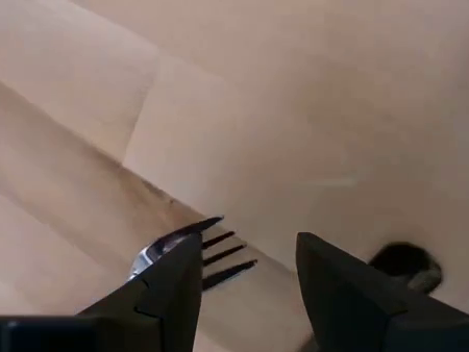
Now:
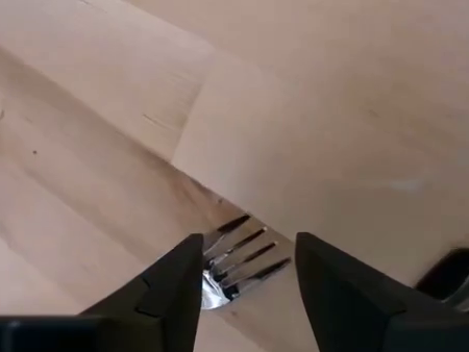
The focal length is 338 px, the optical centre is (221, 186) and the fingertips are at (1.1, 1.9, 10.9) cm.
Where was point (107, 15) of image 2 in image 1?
[52, 13]
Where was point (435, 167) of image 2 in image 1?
[370, 167]
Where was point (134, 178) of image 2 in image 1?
[86, 180]
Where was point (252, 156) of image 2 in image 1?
[203, 157]
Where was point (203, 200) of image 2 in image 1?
[155, 201]
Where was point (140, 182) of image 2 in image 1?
[92, 184]
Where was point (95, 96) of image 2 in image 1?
[43, 96]
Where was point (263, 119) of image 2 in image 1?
[211, 121]
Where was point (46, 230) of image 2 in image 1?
[0, 234]
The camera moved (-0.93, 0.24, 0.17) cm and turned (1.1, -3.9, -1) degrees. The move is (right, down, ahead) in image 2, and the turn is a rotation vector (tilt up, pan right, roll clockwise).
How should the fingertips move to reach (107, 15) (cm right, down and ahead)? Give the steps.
Match in image 1: (52, 13)
Lens distortion: small
Without the rotation = (52, 13) rotated by (-1.1, 3.9, 1) degrees = (84, 24)
Disparity in x = 84 − 107 = -23 px
Pixels from centre = 84 − 221 = -137 px
Depth = (focal length × move right − pixels from centre × move ahead) / disparity = (338 × (-0.93) − (-137) × 0.17) / (-23) = (-314.34 − (-23.29)) / (-23) = -291.05 / (-23) = 12.7 cm
Right of the camera = (x − centre x) × depth / focal length = (107 − 221) × 12.7 / 338 = -4.3 cm
Down from the camera = (y − centre y) × depth / focal length = (15 − 186) × 12.7 / 338 = -6.4 cm
From the fingertips = (right, down, depth) − fingertips = (-4.3, -6.4, 12.7) − (1.1, 1.9, 10.9) = (-5.4, -8.3, 1.8) cm
Is that point where the fingertips would close? no
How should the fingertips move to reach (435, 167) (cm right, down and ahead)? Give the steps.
Match in image 1: (370, 167)
Lens distortion: small
Without the rotation = (370, 167) rotated by (-1.1, 3.9, 1) degrees = (398, 176)
Disparity in x = 398 − 435 = -37 px
Pixels from centre = 398 − 221 = 177 px
Depth = (focal length × move right − pixels from centre × move ahead) / disparity = (338 × (-0.93) − 177 × 0.17) / (-37) = (-314.34 − 30.09) / (-37) = -344.43 / (-37) = 9.3 cm
Right of the camera = (x − centre x) × depth / focal length = (435 − 221) × 9.3 / 338 = 5.9 cm
Down from the camera = (y − centre y) × depth / focal length = (167 − 186) × 9.3 / 338 = -0.5 cm
From the fingertips = (right, down, depth) − fingertips = (5.9, -0.5, 9.3) − (1.1, 1.9, 10.9) = (4.8, -2.4, -1.6) cm
Is that point where the fingertips would close? no
